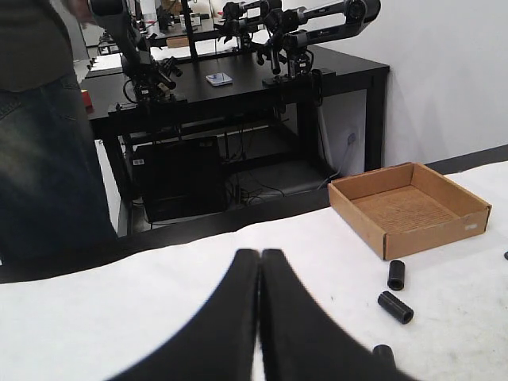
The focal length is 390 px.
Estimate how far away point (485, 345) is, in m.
0.365
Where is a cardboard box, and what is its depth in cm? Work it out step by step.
Pixel: (429, 233)
Edge pixels: (347, 223), (473, 193)
Size in pixels = sqrt((473 - 347)^2 + (223 - 193)^2) = 130 px
Actual size ≈ 17.0 cm
Distance = focal length * actual size / size in pixels = 390 * 17.0 / 130 = 51.0 cm
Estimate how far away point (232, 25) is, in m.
2.089
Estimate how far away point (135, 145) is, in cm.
210.0
